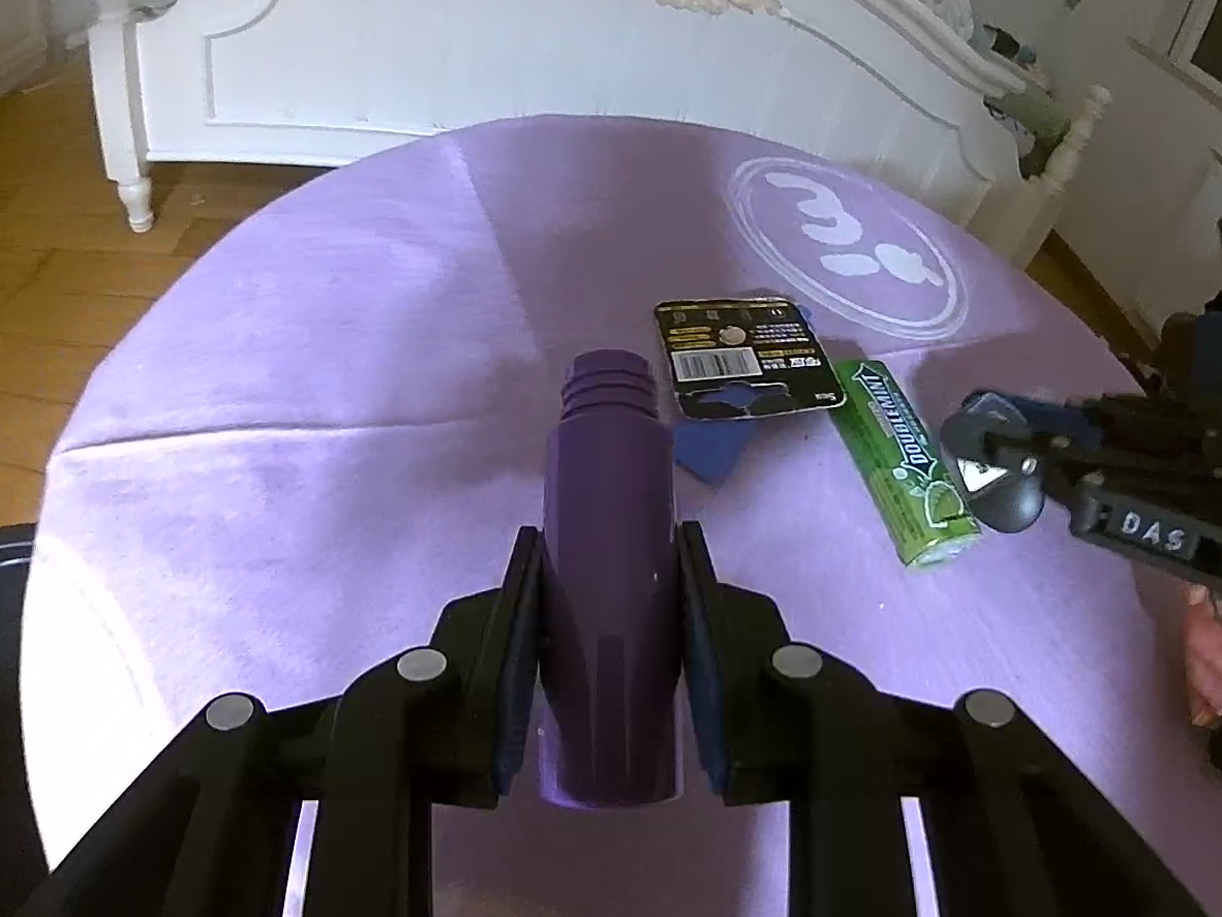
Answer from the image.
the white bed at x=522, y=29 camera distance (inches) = 33.4
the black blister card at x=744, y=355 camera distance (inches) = 8.8
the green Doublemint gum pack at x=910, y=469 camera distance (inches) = 7.6
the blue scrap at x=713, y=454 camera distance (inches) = 7.9
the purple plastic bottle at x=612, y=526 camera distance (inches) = 4.1
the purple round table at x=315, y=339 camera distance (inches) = 7.4
